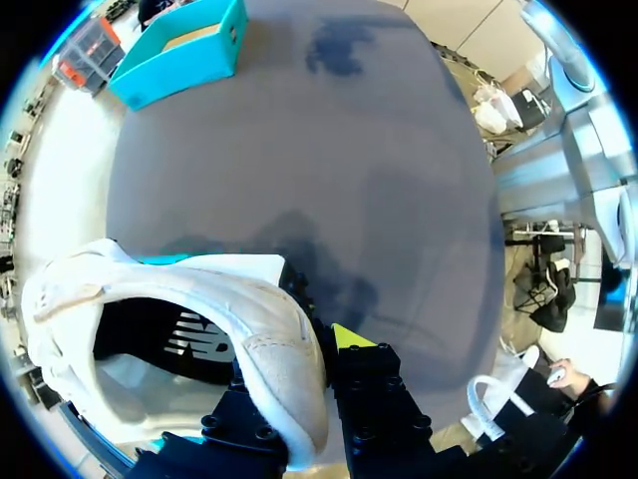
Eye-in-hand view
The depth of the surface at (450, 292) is 14.5 in.
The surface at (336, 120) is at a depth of 14.0 in.
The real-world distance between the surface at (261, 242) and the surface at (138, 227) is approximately 10.8 in.
